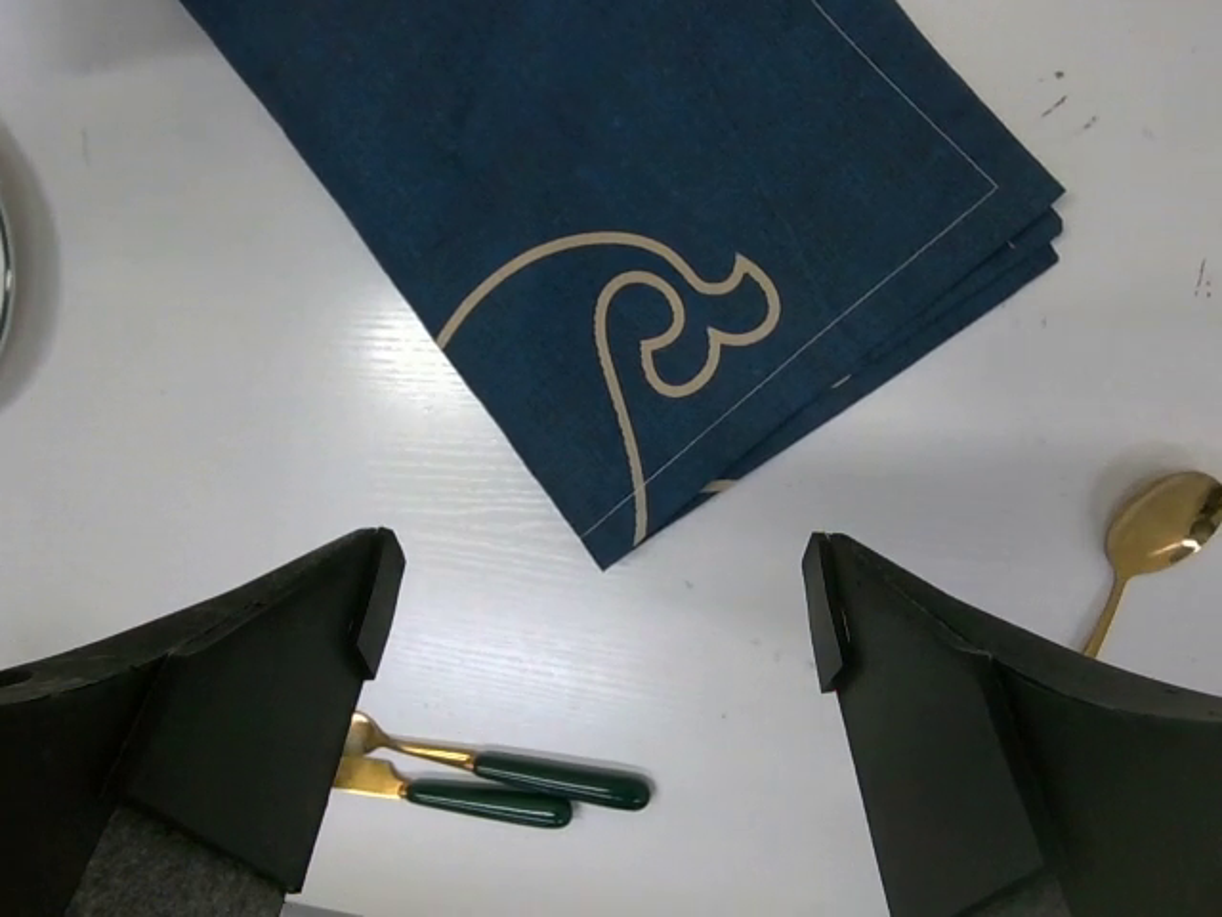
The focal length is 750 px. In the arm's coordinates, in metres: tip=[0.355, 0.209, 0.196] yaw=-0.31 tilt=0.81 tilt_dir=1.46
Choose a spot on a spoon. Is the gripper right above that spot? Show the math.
Spoon: at (1165, 524)
Spot straight below the gripper: (700, 464)
Offset right in the picture ≈ 0.179 m
Offset up in the picture ≈ -0.019 m
Picture right, in the arm's axes = (cos(yaw), sin(yaw)) = (cos(-0.31), sin(-0.31)) = (0.952, -0.305)
Picture up, in the arm's axes = (-sin(yaw), cos(yaw)) = (0.305, 0.952)
Move = offset right × picture right + offset up × picture up = 0.179 × (0.952, -0.305) + (-0.019) × (0.305, 0.952) = (0.165, -0.073) m
New position = tip + move = (0.355, 0.209) + (0.165, -0.073) = (0.520, 0.136) m
Distance to move = √(0.165² + (-0.073)²) = 0.180 m
Lined up (within 0.02 m)? 0.180 ≥ 0.02, so no
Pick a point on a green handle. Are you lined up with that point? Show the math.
Green handle: at (608, 788)
Spot straight below the gripper: (700, 464)
Offset right in the picture ≈ -0.041 m
Offset up in the picture ≈ -0.148 m
Picture right, in the arm's axes = (cos(yaw), sin(yaw)) = (cos(-0.31), sin(-0.31)) = (0.952, -0.305)
Picture up, in the arm's axes = (-sin(yaw), cos(yaw)) = (0.305, 0.952)
Move = offset right × picture right + offset up × picture up = -0.041 × (0.952, -0.305) + (-0.148) × (0.305, 0.952) = (-0.084, -0.128) m
New position = tip + move = (0.355, 0.209) + (-0.084, -0.128) = (0.271, 0.081) m
Distance to move = √((-0.084)² + (-0.128)²) = 0.153 m
Lined up (within 0.02 m)? 0.153 ≥ 0.02, so no
